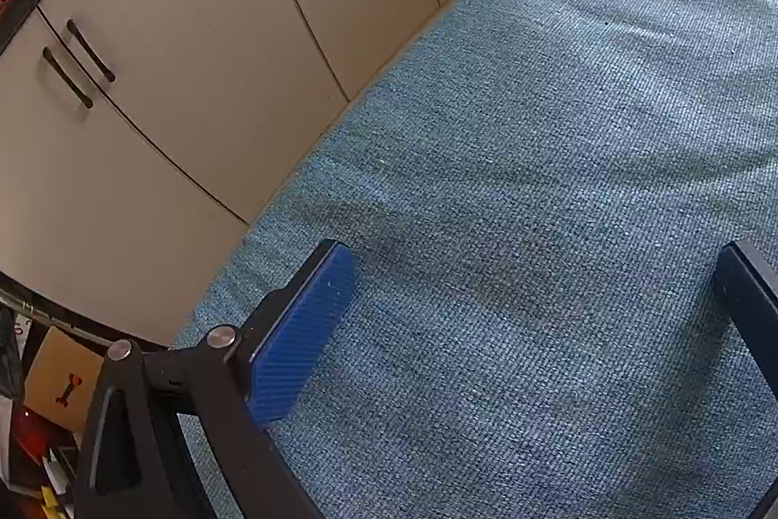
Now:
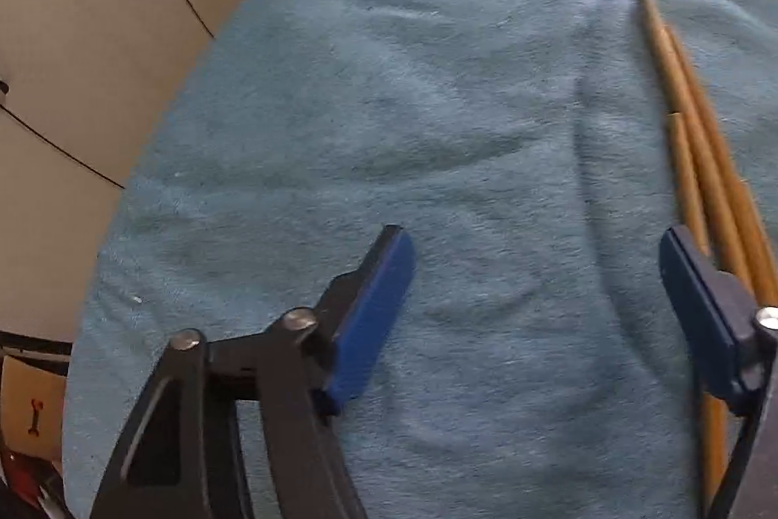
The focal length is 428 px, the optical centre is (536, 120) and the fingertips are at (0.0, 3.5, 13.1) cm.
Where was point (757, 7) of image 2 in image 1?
out of view
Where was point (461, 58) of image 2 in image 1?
[703, 78]
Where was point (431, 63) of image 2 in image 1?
[676, 80]
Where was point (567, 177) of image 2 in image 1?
out of view
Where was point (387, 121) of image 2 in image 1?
[645, 128]
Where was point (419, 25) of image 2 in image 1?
[658, 44]
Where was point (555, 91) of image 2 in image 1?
out of view
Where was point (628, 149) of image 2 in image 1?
out of view
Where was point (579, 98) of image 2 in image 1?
out of view
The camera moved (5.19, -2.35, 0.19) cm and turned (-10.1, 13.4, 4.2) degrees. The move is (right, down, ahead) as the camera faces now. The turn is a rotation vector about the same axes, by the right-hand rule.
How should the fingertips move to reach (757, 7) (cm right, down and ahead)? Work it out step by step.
In image 1: out of view, so can't triangulate
Depth by eye ~ 19.6 cm
Right of the camera ~ 11.5 cm
Down from the camera ~ -5.9 cm
From the fingertips = (right, down, depth) - fingertips = (11.5, -5.9, 19.6) - (0.0, 3.5, 13.1) = (11.5, -9.4, 6.5) cm
Between the fingers? no
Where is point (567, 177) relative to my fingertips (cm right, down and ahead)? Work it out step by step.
In image 1: out of view, so can't triangulate
Depth by eye ~ 14.1 cm
Right of the camera = (x - centre x) * depth / focal length = (567 - 536) * 14.1 / 428 = 1.0 cm
Down from the camera = (y - centre y) * depth / focal length = (177 - 120) * 14.1 / 428 = 1.9 cm
From the fingertips = (right, down, depth) - fingertips = (1.0, 1.9, 14.1) - (0.0, 3.5, 13.1) = (1.0, -1.6, 1.0) cm
Between the fingers? maybe
